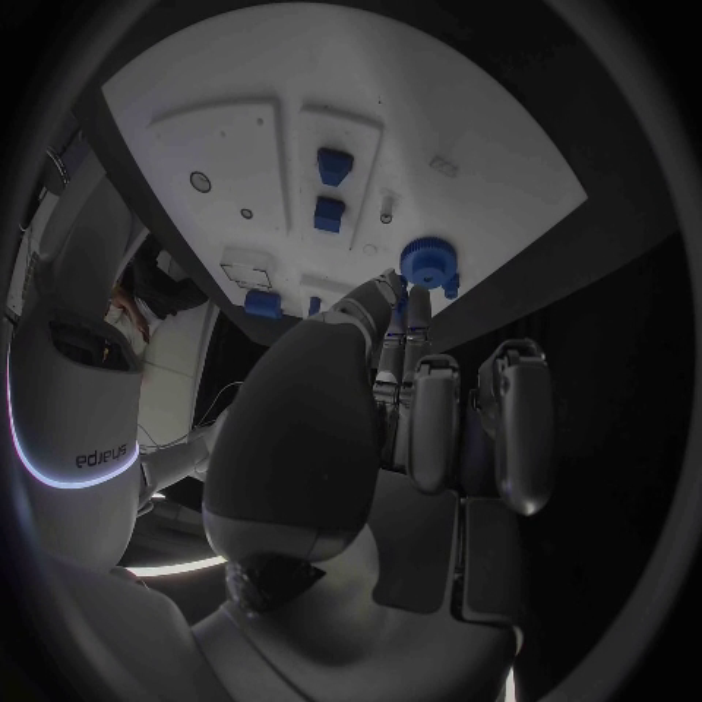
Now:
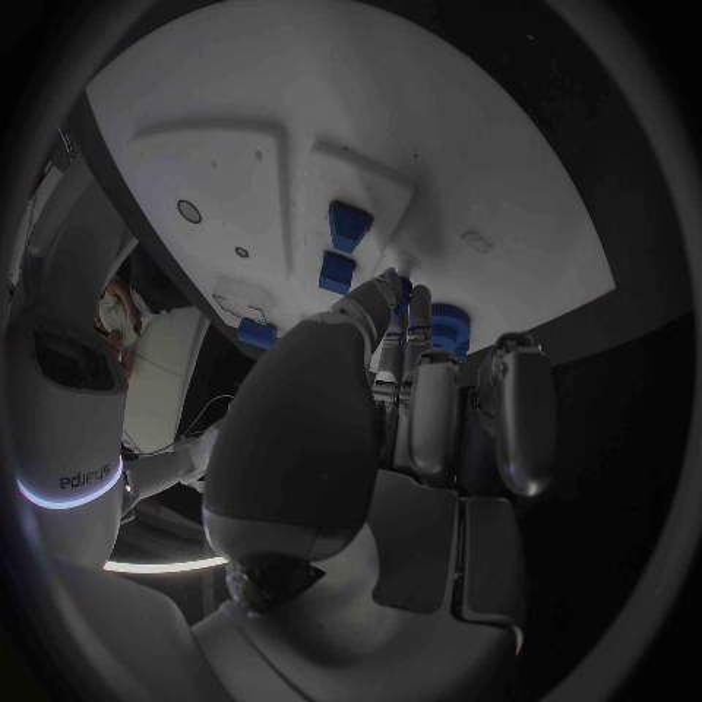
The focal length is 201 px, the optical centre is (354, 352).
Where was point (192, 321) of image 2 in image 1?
[199, 318]
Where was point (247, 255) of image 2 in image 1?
[251, 215]
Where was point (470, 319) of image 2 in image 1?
[455, 251]
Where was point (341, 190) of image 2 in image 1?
[325, 139]
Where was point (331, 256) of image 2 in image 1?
[322, 200]
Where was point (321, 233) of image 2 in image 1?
[312, 180]
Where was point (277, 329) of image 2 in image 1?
[280, 298]
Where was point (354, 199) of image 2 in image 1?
[336, 144]
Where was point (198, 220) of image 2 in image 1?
[208, 188]
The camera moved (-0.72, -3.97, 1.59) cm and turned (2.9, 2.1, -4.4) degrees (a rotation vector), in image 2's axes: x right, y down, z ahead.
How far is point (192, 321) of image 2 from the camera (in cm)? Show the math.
In image 1: (199, 318)
Lens distortion: too large to triangulate
Depth by eye: about 132.6 cm
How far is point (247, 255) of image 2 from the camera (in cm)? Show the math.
In image 1: (251, 215)
Lens distortion: too large to triangulate
Depth by eye: about 14.7 cm
